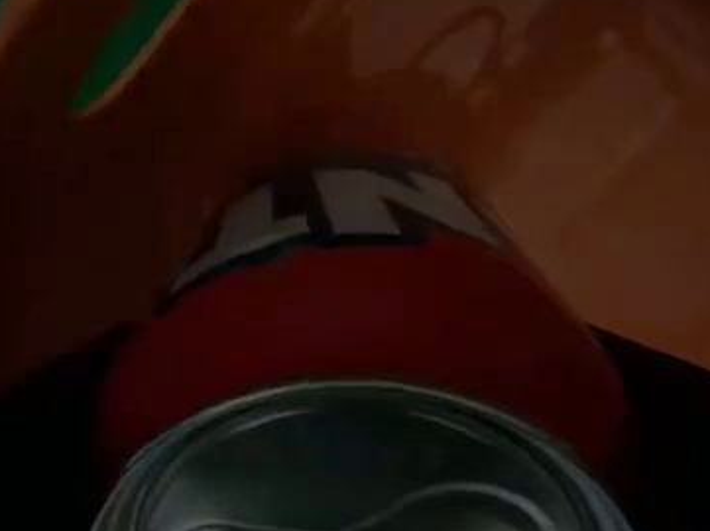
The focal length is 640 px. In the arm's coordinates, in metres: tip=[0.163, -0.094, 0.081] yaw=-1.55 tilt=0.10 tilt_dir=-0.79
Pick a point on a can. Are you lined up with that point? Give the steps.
Can: pixel (331, 482)
Going straight down, the gripper lands at: (340, 350)
Error right in the image ≈ -0.007 m
Error up in the image ≈ 0.003 m
Image right, in the arm's axes = (cos(yaw), sin(yaw)) = (cos(-1.55), sin(-1.55)) = (0.021, -1.000)
Image up, in the arm's axes = (-sin(yaw), cos(yaw)) = (1.000, 0.021)
Move = error right × image right + error up × image up = -0.007 × (0.021, -1.000) + 0.003 × (1.000, 0.021) = (0.003, 0.007) m
New position = tip + move = (0.163, -0.094) + (0.003, 0.007) = (0.166, -0.087) m
Length of the move = √(0.003² + 0.007²) = 0.008 m
Lined up (within 0.02 m)? 0.008 < 0.02, so yes
